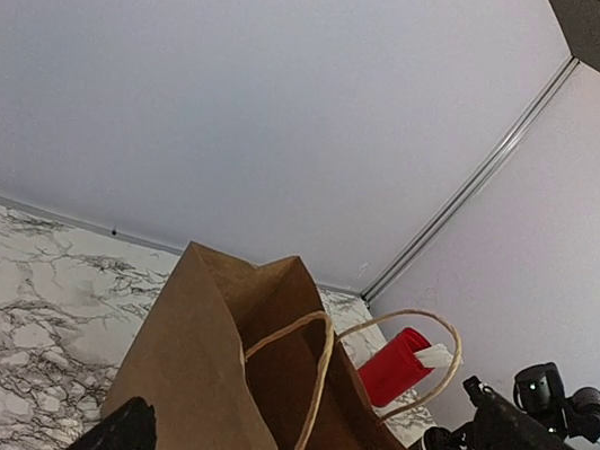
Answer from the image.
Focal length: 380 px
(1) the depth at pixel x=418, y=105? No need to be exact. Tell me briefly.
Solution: 75 cm or so.
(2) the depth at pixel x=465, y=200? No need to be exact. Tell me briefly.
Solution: 99 cm or so.
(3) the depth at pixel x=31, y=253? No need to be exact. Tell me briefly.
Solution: 50 cm or so.
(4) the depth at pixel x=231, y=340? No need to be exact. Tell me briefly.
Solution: 23 cm or so.
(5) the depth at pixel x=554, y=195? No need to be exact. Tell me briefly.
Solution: 80 cm or so.
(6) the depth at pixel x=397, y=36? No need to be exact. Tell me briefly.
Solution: 63 cm or so.
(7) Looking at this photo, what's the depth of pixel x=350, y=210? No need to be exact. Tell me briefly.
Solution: That's 89 cm.
